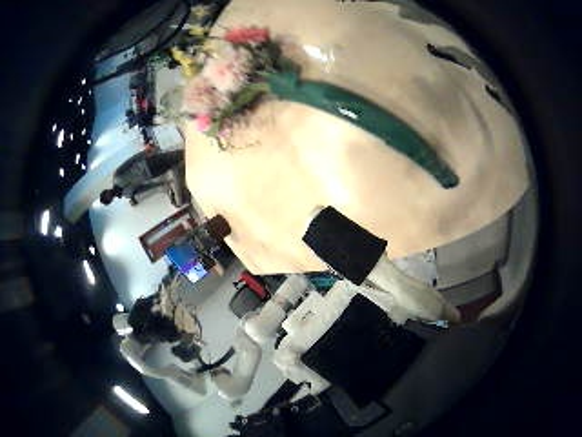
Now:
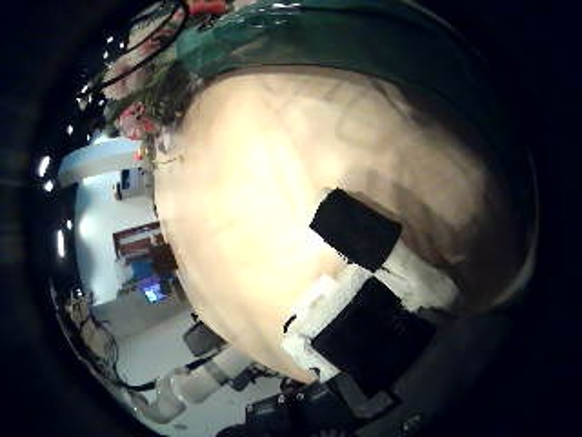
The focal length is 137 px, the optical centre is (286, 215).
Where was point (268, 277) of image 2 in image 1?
[331, 186]
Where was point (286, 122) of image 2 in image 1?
[335, 131]
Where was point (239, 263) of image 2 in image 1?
[315, 186]
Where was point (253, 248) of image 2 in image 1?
[324, 176]
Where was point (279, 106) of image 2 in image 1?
[331, 125]
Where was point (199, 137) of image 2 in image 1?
[278, 130]
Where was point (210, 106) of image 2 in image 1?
[284, 114]
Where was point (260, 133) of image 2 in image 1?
[325, 134]
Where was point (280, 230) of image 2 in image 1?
[336, 165]
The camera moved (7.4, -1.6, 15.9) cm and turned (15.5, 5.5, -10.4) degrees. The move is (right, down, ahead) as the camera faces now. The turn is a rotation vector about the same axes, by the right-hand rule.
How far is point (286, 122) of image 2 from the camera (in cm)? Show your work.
Match in image 1: (335, 131)
Lens distortion: too large to triangulate
Depth ≈ 5.9 cm
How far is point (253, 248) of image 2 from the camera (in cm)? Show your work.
Match in image 1: (324, 176)
Lens distortion: small
Corrected for the turn = (324, 176) rotated by (-15.5, -5.5, 10.4) degrees = (312, 220)
Disparity in x = 312 - 253 = 59 px
Pixels from centre = 312 - 286 = 26 px
Depth = (focal length * move right - pixels from centre * move ahead) / disparity = (137 * 7.4 - 26 * 15.9) / 59 = (1013.8 - 413.4) / 59 = 600.4 / 59 = 10.2 cm
